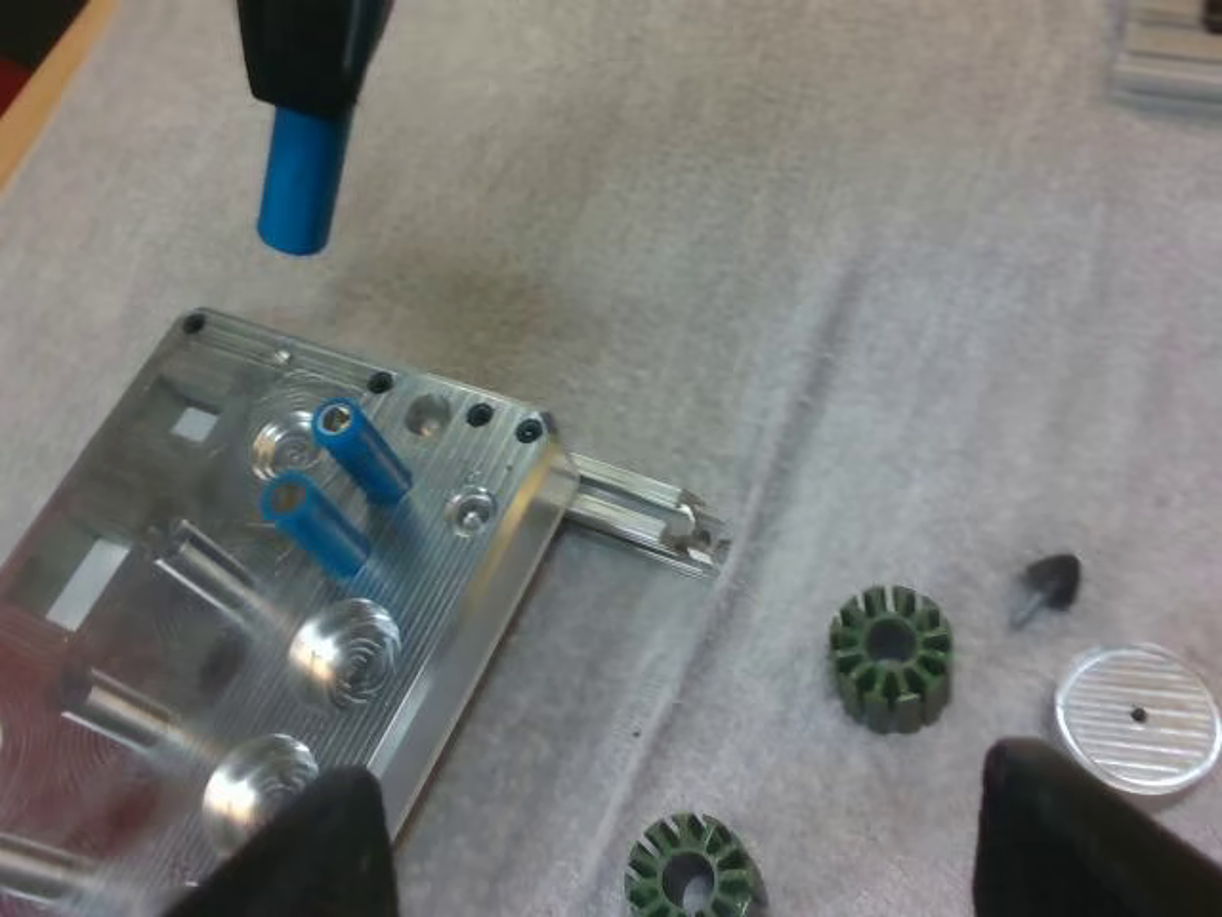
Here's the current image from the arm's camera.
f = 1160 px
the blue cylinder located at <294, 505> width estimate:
1.8 centimetres
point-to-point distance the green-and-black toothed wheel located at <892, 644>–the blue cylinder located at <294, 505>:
20.1 centimetres
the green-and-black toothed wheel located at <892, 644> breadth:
3.8 centimetres
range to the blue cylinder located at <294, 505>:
37.9 centimetres
